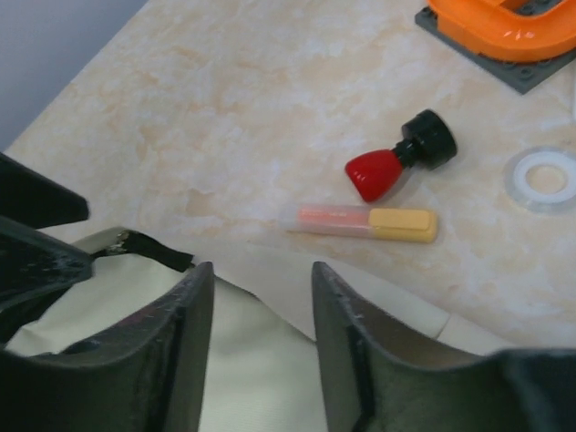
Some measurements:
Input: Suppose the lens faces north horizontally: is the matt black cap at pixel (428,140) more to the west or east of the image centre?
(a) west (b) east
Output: b
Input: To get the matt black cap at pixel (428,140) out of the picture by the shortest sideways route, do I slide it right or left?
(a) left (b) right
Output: b
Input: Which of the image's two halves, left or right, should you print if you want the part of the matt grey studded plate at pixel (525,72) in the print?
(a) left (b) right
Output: b
